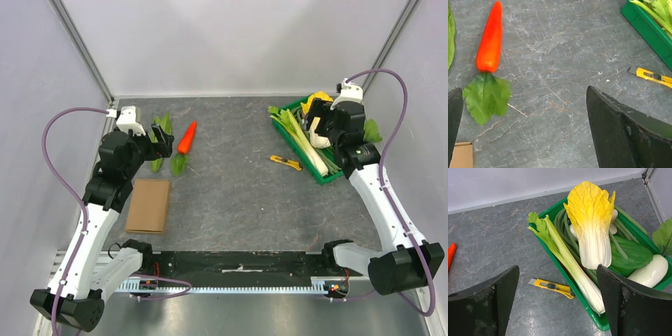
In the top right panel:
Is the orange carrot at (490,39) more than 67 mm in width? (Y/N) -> N
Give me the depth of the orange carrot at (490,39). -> ~17.5 in
